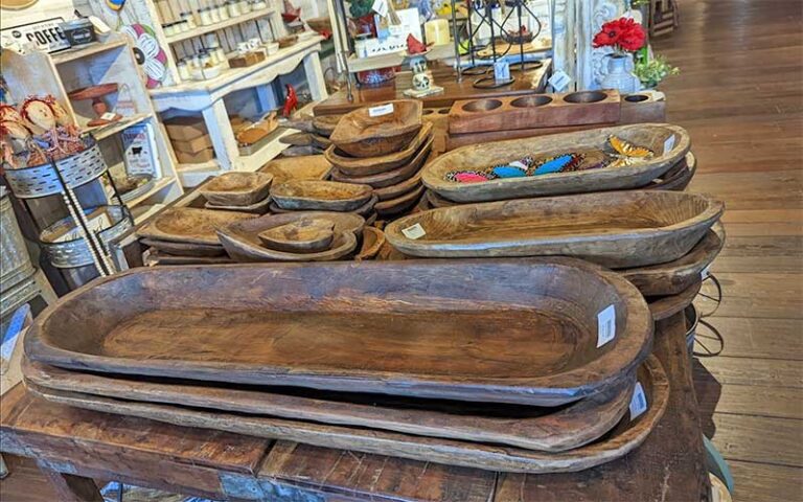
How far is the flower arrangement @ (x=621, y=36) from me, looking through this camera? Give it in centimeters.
216.3 centimeters
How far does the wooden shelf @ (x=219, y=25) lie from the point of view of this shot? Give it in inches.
119.7 inches
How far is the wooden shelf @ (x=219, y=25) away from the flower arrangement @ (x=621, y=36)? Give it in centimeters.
165.1 centimeters
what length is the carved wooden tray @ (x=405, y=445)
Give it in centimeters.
91.8 centimeters
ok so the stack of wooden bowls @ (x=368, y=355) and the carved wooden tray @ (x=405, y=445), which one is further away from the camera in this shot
the stack of wooden bowls
